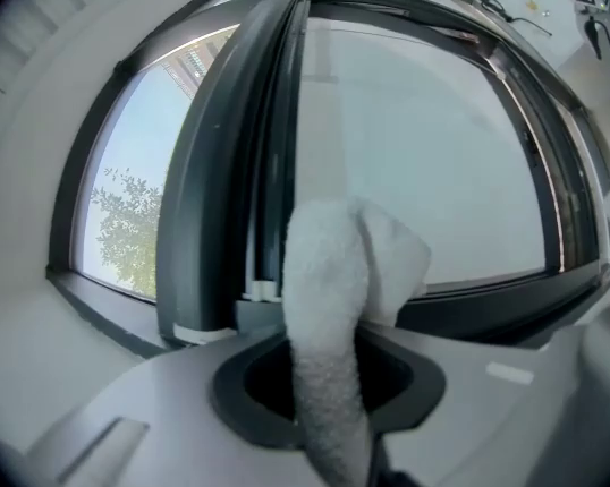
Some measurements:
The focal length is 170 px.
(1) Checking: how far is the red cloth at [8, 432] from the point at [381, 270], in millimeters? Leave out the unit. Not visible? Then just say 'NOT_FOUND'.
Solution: NOT_FOUND
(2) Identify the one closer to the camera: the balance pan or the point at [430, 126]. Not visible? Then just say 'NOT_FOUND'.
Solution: NOT_FOUND
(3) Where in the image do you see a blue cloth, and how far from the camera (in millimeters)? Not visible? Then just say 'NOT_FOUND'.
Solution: NOT_FOUND
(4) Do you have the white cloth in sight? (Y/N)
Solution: Y
